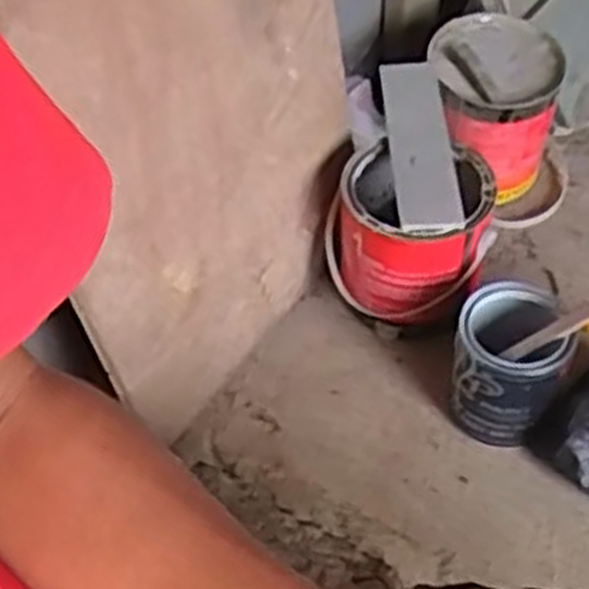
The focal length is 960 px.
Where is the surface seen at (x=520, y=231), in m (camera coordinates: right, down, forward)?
(0.259, -0.072, 1.101)

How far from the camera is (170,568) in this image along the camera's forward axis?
0.366 metres

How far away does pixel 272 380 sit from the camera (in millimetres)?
997

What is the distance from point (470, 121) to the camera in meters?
1.048

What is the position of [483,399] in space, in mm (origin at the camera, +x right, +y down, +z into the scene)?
(175, 98, 881)

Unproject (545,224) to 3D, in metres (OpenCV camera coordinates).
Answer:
(0.292, -0.081, 1.115)

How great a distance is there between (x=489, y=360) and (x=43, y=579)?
1.785 feet

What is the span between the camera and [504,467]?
3.006 feet

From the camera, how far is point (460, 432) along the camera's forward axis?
0.946 meters

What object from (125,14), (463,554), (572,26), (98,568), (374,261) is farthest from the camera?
(572,26)

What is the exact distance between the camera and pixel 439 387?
3.228 ft

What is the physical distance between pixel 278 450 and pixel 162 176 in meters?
0.305

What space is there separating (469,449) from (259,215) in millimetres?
307

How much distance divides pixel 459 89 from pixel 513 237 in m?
0.181

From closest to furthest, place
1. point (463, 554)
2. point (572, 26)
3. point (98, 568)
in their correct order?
1. point (98, 568)
2. point (463, 554)
3. point (572, 26)

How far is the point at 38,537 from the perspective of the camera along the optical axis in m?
0.386

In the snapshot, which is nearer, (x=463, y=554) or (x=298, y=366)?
(x=463, y=554)

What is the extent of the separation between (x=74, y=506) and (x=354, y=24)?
2.871 feet

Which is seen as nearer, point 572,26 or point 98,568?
point 98,568

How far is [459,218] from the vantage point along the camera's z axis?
914 mm

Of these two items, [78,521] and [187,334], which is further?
[187,334]

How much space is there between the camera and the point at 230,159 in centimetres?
87.9

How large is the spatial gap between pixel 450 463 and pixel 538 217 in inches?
13.71
